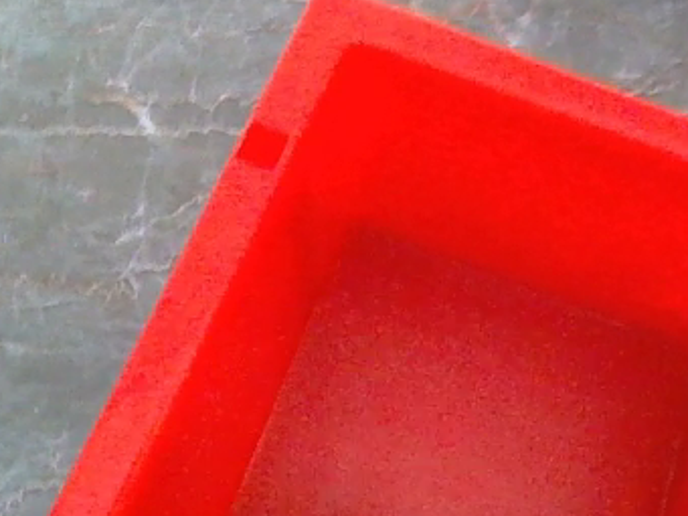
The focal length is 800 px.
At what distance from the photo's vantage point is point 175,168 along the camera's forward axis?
0.219m

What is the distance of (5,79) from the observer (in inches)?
9.02

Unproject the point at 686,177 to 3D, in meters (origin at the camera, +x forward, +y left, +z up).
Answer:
(0.136, -0.060, 0.014)

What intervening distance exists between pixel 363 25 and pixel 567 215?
0.187 ft

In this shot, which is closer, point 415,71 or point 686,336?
point 415,71

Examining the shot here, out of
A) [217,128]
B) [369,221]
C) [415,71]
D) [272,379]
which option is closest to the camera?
[415,71]

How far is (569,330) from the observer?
0.198 metres

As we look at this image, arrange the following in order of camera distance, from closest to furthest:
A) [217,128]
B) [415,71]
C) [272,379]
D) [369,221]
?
[415,71] < [272,379] < [369,221] < [217,128]

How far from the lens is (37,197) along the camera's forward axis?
0.216 meters

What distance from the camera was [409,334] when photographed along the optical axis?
7.80 inches

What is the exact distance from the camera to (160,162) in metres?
0.220

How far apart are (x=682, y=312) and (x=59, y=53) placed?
18.1 cm

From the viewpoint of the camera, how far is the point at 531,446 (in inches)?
7.42

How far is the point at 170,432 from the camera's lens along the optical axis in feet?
0.396

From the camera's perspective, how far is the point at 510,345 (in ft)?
0.647

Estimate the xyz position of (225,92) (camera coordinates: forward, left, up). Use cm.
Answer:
(22.8, 3.3, 4.6)

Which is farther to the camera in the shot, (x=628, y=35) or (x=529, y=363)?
(x=628, y=35)

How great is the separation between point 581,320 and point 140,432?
0.123 meters

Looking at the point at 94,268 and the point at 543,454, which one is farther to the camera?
the point at 94,268

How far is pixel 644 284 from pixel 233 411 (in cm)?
9.4

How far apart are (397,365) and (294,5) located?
4.47 inches

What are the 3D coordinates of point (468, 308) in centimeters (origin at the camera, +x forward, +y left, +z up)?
(20.0, -3.2, -1.3)
